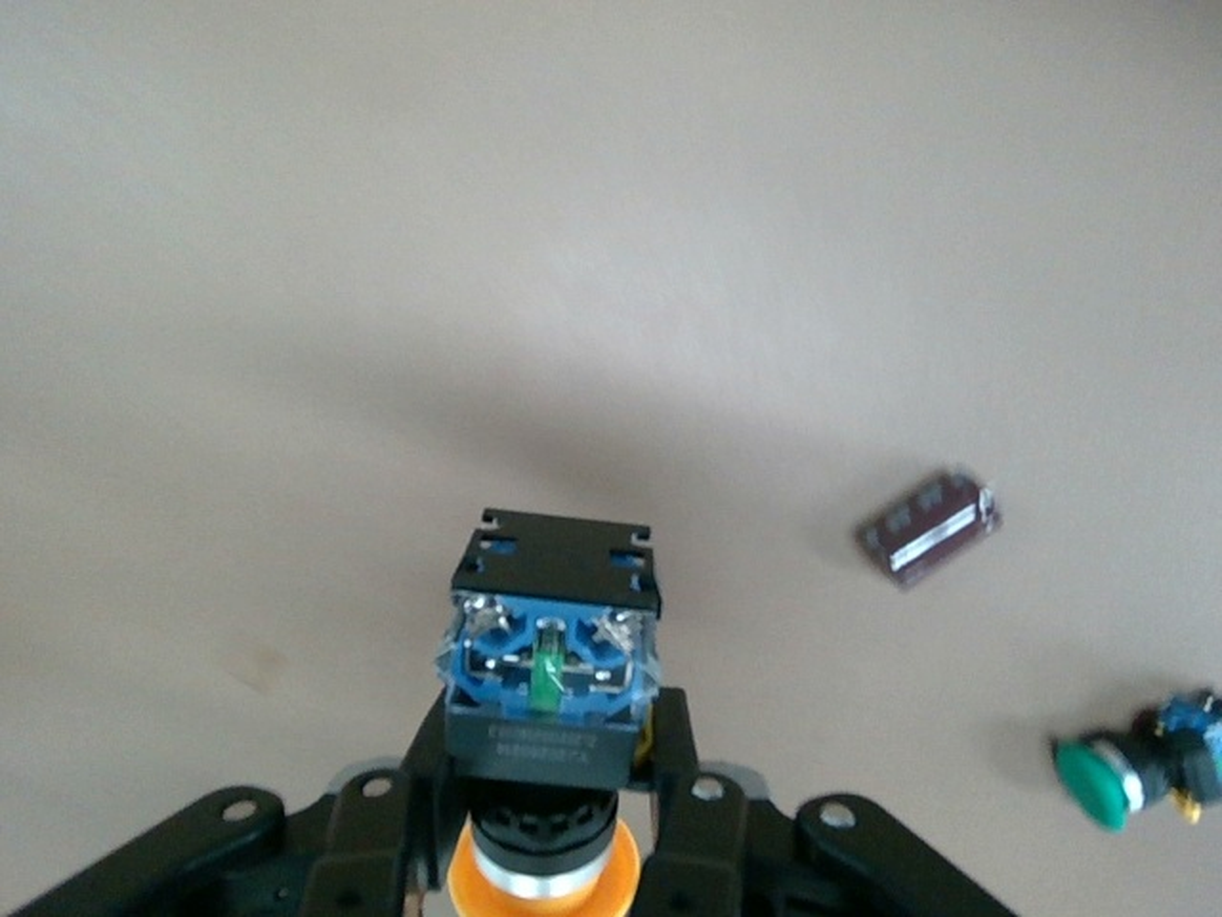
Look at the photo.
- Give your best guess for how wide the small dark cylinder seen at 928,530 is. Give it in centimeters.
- 3.2 centimeters.
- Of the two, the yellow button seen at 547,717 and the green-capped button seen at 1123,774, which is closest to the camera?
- The yellow button.
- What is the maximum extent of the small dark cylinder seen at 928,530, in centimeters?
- 5.7 centimeters.
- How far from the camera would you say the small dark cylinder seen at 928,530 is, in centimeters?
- 30.8 centimeters.
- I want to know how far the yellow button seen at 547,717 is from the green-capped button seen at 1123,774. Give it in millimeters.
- 314 millimeters.
